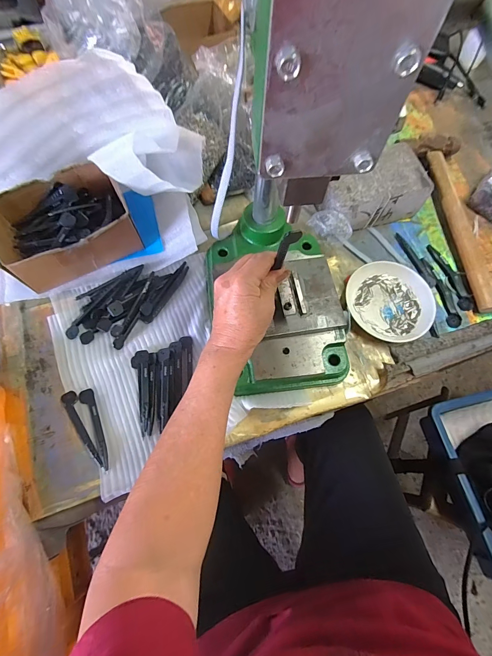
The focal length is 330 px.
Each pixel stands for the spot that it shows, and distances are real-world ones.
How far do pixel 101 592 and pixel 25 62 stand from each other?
2.145 feet

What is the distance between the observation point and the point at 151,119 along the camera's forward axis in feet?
1.312

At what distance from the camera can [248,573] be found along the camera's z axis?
16.29 inches

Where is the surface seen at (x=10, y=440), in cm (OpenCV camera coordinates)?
(-27.5, 13.2, 38.3)

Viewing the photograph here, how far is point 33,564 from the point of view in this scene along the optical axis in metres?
0.330

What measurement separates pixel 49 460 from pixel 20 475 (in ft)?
0.134

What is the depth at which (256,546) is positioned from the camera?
1.439 feet

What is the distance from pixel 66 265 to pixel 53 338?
0.315ft

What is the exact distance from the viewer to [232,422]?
0.369 metres

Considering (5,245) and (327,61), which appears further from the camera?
(5,245)

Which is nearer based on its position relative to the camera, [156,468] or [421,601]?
[156,468]

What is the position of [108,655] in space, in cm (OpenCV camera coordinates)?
(-7.7, 18.4, 18.4)

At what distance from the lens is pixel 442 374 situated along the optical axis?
3.193 feet

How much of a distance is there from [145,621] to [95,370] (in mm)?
273

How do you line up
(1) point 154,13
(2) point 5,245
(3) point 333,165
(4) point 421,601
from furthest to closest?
(1) point 154,13
(2) point 5,245
(4) point 421,601
(3) point 333,165

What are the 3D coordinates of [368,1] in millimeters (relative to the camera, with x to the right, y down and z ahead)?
(49, -132, 132)

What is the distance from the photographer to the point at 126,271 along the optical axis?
0.444 metres

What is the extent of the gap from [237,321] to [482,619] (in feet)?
3.089

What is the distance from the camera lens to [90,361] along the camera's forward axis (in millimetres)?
410

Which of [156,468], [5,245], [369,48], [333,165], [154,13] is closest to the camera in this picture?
[369,48]

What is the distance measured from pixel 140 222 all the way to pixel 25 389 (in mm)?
261

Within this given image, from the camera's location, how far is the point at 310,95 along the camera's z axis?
16.5 centimetres

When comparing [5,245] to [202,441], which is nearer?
[202,441]
